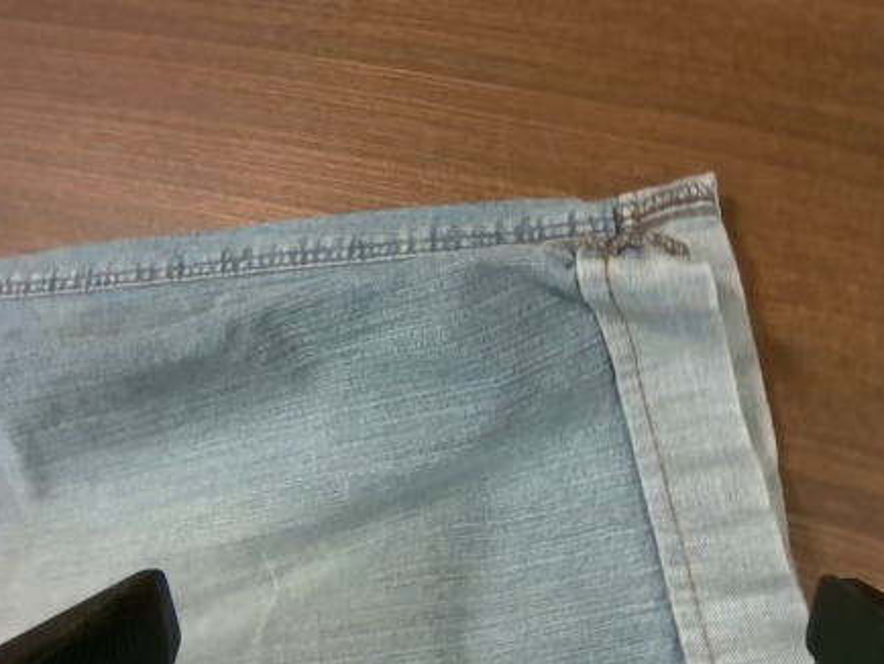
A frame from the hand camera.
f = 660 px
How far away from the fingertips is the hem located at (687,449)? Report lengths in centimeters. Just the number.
12
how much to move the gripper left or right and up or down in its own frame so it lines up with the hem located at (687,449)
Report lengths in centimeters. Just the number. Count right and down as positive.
6, 4
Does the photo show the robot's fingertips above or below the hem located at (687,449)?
below
